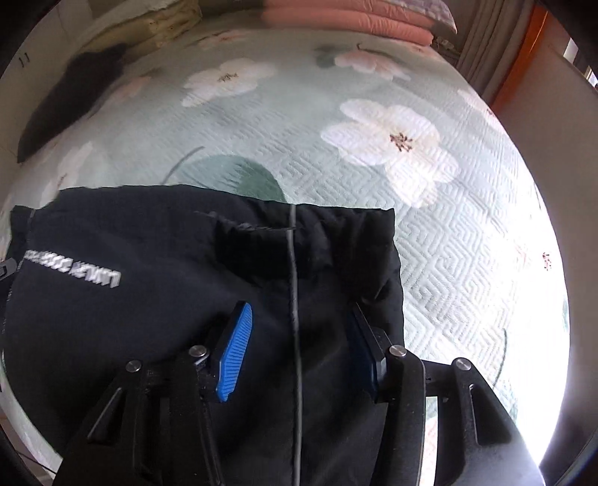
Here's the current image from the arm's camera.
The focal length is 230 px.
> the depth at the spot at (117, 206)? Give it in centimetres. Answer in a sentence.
Relative to the camera, the spot at (117, 206) sits at a depth of 14.8 cm.
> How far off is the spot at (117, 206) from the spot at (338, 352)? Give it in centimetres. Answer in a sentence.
Between the spot at (338, 352) and the spot at (117, 206), the distance is 20.3 cm.
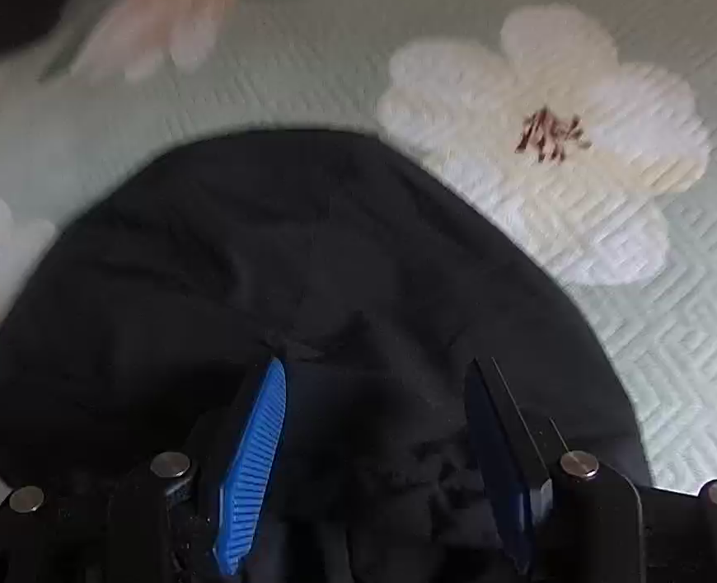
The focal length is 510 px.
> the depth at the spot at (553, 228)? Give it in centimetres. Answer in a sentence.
Relative to the camera, the spot at (553, 228) sits at a depth of 27.0 cm.
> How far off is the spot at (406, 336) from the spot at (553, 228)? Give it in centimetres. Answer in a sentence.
Between the spot at (553, 228) and the spot at (406, 336), the distance is 12.8 cm.
